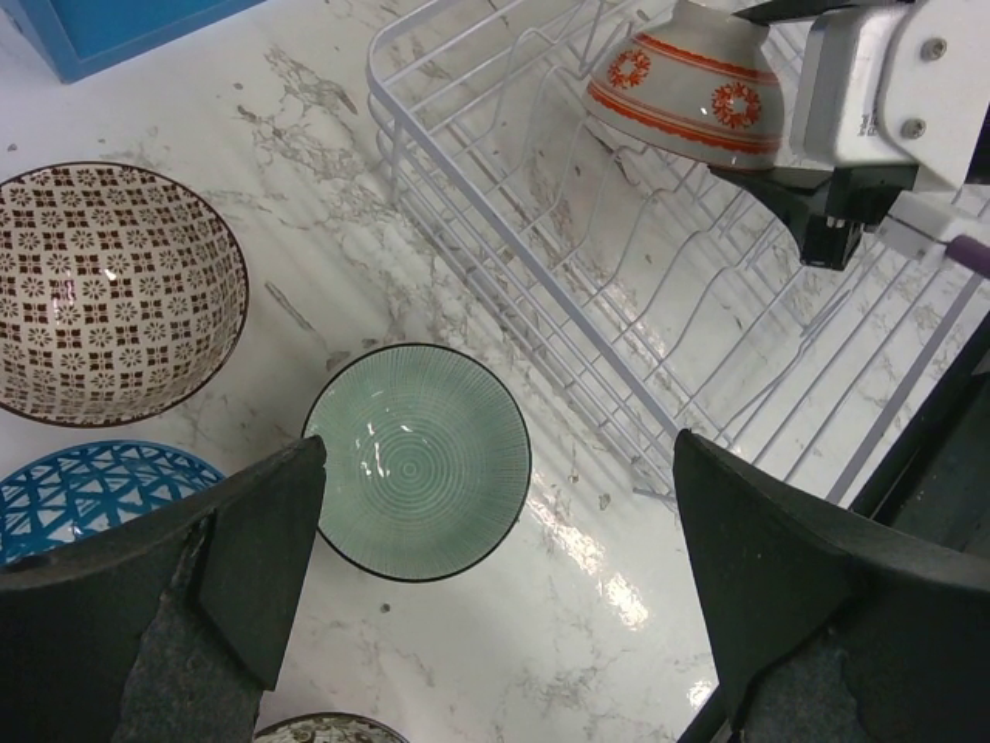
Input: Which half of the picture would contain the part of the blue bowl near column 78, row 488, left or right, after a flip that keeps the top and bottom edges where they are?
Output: right
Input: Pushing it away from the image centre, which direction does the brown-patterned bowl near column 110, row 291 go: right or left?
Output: left
